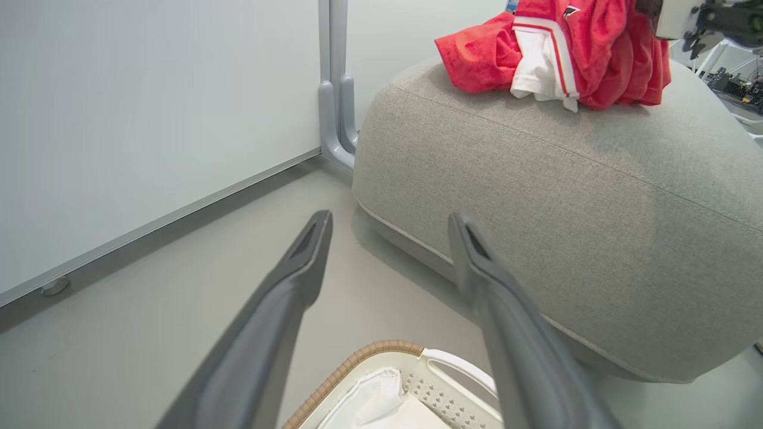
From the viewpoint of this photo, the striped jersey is 11.2 inches away.
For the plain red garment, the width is 3.4 inches.
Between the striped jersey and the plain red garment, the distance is 4.5 inches.
